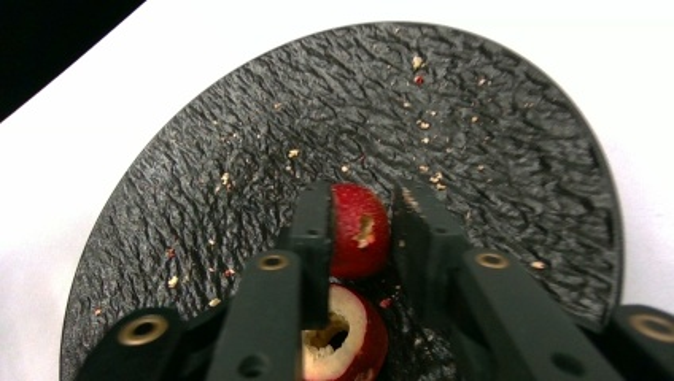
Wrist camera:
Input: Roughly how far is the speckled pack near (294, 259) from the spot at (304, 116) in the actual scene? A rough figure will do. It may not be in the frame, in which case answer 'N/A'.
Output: N/A
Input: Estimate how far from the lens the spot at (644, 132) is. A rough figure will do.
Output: 12 cm
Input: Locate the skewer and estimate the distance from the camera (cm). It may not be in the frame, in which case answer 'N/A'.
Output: N/A
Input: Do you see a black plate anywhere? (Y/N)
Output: Y
